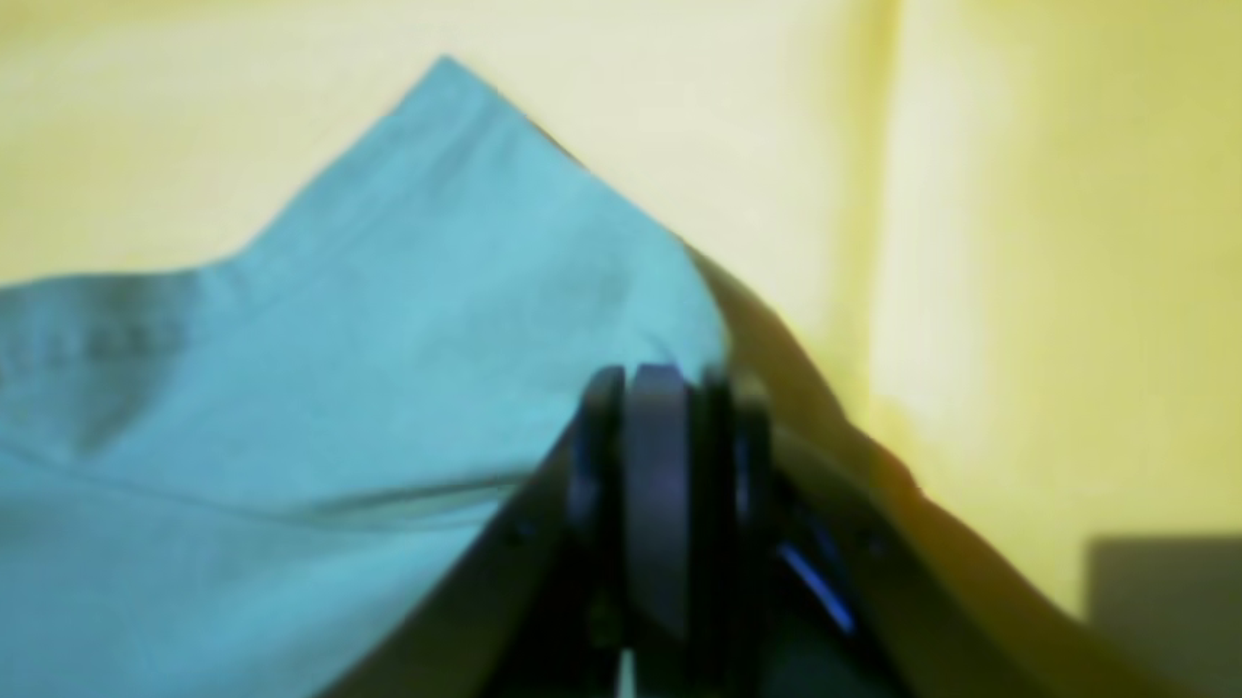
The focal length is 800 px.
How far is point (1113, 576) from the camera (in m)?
0.127
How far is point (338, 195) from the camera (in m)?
0.164
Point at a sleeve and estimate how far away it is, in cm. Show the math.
Pixel: (73, 351)
Edges: (88, 472), (626, 201)
Apparent size = √((626 − 88)² + (472 − 201)²) = 602 px
Actual size ≈ 12.4 cm
Depth = focal length × actual size ÷ apparent size = 800 × 12.4 ÷ 602 = 16.5 cm
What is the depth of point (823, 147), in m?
0.153
